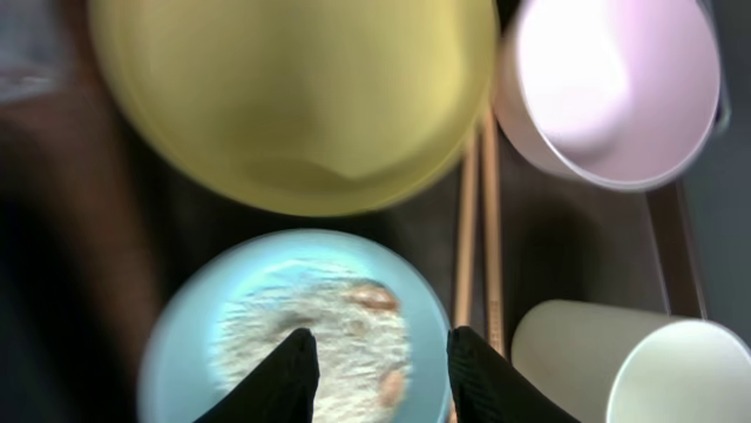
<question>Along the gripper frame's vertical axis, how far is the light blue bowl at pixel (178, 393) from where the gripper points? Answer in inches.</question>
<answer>2.9 inches down</answer>
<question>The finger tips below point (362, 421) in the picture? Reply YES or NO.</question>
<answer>NO</answer>
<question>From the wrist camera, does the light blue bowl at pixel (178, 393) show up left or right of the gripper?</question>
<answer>left</answer>
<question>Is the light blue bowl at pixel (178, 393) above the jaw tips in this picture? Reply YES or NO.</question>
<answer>NO</answer>
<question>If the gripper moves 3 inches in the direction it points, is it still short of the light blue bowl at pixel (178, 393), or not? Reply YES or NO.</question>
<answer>NO</answer>
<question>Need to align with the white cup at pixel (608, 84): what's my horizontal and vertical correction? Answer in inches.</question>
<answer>5.4 inches right, 1.6 inches up</answer>
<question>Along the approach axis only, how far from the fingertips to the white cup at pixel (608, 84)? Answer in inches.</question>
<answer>~6.6 inches</answer>
